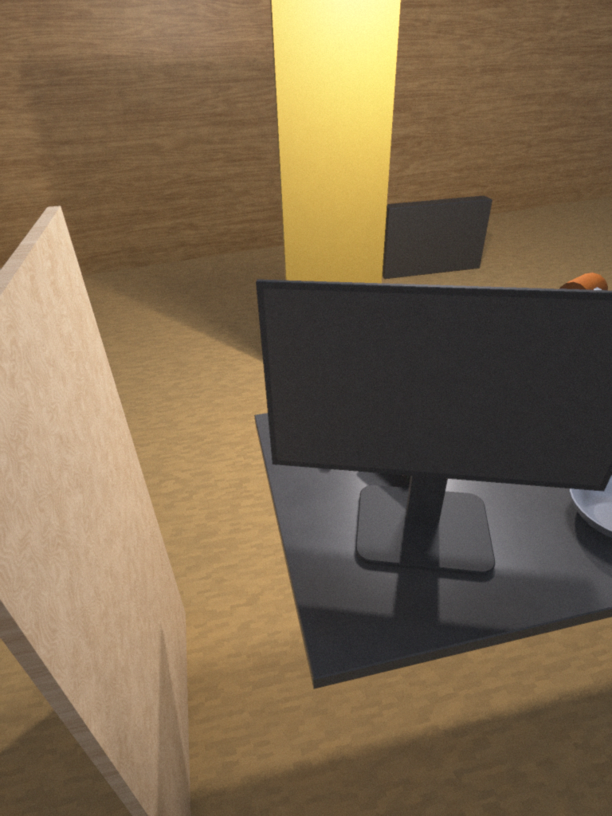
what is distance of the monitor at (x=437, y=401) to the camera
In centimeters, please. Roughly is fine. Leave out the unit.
69

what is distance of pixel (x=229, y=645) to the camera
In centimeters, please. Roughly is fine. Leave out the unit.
143

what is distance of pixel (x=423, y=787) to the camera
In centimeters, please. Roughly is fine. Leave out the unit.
115

